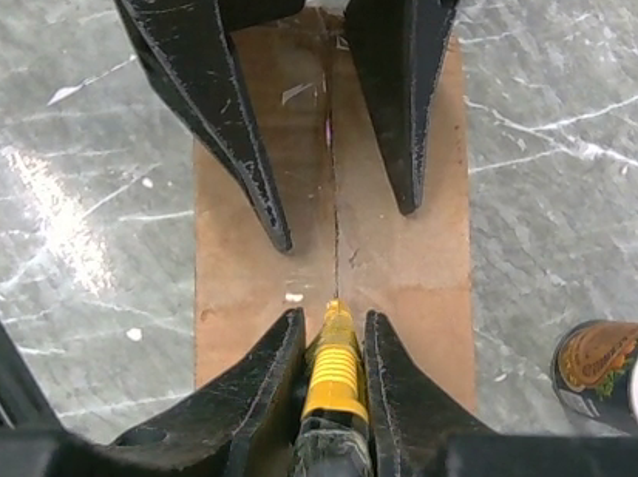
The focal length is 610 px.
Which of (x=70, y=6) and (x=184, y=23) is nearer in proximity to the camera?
(x=184, y=23)

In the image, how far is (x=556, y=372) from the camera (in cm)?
42.7

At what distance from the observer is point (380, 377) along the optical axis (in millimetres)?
99

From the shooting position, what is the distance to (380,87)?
205 mm

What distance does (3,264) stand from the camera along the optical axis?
0.431 m

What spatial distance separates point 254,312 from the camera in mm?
223

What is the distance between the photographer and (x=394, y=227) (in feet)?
0.749

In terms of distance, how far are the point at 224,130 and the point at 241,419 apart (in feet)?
0.346

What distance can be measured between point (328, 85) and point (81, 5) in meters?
0.306

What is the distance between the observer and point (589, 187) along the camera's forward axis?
0.453 m

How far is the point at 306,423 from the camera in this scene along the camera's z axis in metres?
0.091

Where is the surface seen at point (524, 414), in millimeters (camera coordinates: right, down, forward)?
(151, 129, 434)

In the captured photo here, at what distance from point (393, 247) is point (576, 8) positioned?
34.8 cm

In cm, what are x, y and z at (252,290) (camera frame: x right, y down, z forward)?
(-2.4, 1.9, 22.4)

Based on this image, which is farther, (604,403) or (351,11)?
(604,403)

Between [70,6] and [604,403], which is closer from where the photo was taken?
[604,403]

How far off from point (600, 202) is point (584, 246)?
0.036m
